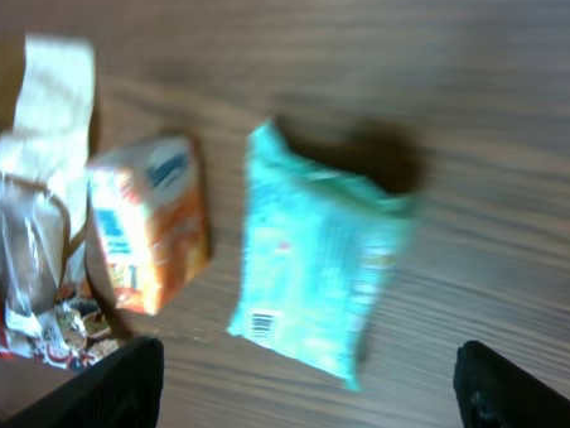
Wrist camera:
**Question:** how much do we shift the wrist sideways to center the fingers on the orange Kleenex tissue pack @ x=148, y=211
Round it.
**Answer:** Left by 3 in

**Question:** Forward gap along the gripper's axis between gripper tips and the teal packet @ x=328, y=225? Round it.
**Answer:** 3 in

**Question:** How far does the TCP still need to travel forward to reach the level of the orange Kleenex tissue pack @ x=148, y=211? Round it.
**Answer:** 3 in

